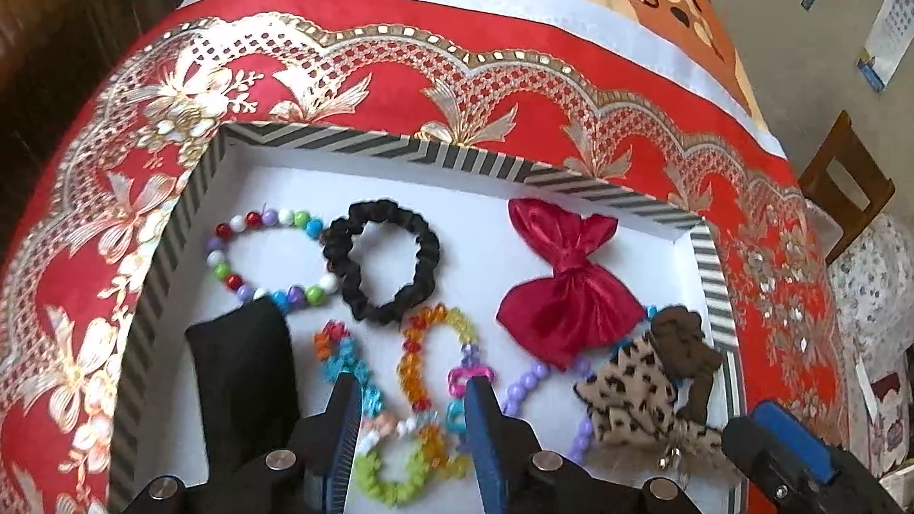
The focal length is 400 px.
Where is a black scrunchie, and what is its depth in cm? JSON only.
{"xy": [381, 211], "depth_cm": 20.6}
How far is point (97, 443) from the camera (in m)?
0.148
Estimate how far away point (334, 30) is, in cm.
25.0
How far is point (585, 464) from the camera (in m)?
0.179
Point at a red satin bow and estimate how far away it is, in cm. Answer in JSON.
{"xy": [577, 310], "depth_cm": 19.3}
